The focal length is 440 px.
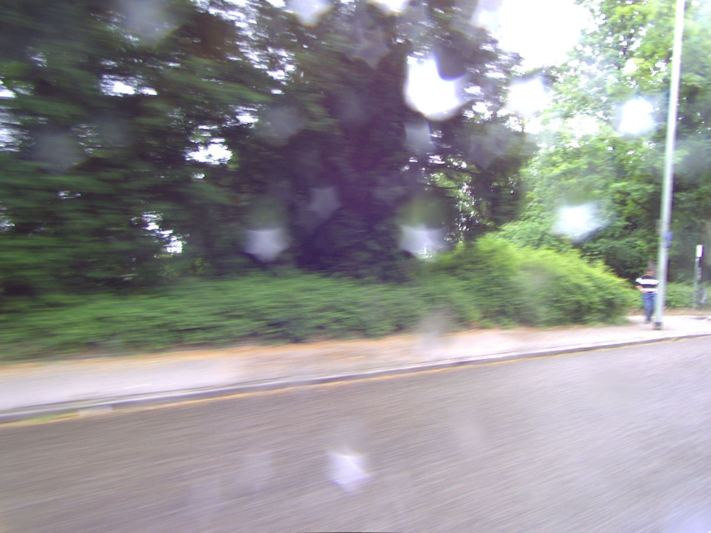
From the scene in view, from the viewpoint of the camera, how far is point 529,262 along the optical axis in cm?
1248

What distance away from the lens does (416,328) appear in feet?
31.9

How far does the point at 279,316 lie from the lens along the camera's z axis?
8.04 meters

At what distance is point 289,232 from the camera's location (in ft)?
35.3

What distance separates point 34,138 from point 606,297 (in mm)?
14097

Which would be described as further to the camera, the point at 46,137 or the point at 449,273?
the point at 449,273

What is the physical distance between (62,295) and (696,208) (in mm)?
24353

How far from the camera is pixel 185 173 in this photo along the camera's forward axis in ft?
24.5

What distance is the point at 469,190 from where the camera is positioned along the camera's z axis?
11274 mm

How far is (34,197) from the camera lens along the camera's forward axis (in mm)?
5990

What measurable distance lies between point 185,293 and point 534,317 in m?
8.66

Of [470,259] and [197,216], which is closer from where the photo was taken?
[197,216]

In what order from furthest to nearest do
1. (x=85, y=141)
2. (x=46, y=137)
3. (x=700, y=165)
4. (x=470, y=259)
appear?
(x=700, y=165) > (x=470, y=259) > (x=85, y=141) > (x=46, y=137)

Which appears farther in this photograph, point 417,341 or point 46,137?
point 417,341

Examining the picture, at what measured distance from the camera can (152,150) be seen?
295 inches

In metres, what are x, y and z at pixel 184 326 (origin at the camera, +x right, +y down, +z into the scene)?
(-2.95, 0.99, 7.52)

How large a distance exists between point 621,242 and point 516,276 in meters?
12.7

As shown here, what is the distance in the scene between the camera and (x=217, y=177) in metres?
12.9

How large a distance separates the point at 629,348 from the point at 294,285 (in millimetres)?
6814

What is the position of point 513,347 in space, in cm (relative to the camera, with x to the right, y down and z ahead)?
(296, 145, 817)

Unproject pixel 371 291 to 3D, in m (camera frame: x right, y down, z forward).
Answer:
(0.35, 0.52, 9.40)

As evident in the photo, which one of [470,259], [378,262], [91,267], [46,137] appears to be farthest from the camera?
[470,259]

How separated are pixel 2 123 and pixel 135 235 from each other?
225cm
